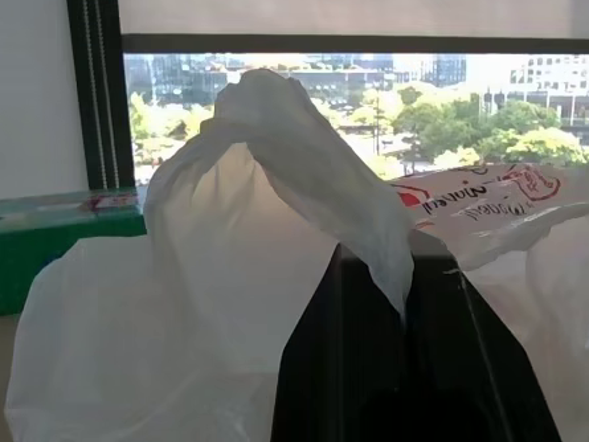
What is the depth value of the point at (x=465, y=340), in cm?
6.4
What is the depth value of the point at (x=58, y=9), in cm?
66.5
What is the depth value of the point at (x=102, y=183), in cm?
74.6
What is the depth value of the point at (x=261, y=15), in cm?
75.2
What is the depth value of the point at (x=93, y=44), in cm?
69.0
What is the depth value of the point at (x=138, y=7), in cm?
70.4
